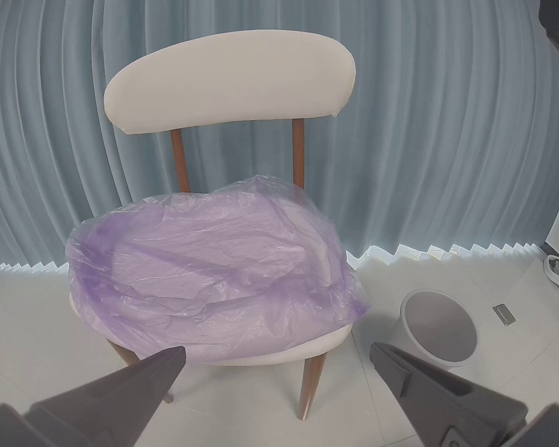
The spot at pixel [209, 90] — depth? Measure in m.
0.347
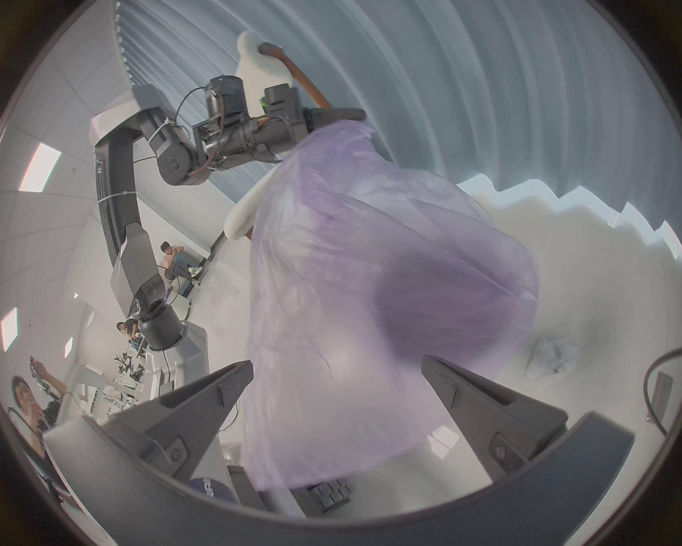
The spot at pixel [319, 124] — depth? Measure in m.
0.195
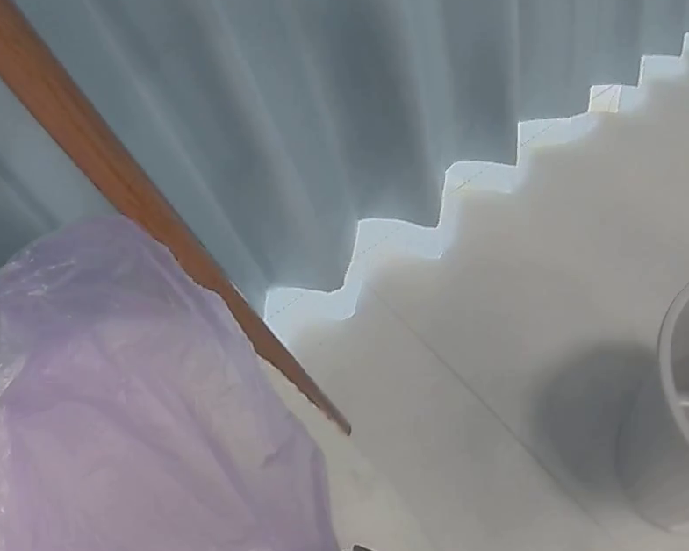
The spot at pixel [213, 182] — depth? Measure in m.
0.517
